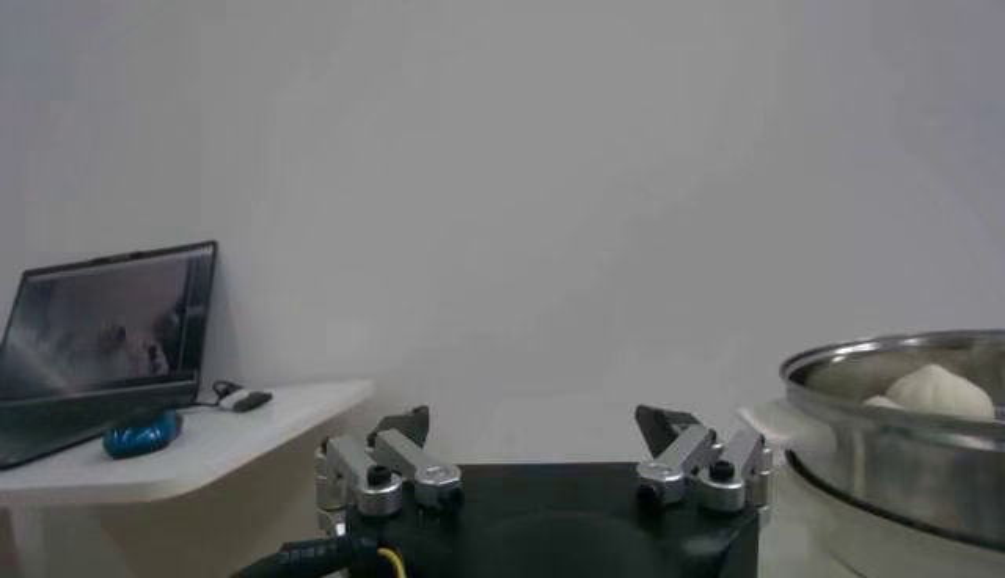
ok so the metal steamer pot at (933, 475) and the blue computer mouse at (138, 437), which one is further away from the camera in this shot the blue computer mouse
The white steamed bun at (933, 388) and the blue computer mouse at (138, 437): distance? 72.8 centimeters
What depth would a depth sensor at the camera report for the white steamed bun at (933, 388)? 45.2 centimeters
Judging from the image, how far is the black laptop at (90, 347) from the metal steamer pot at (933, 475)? 103.0 centimeters
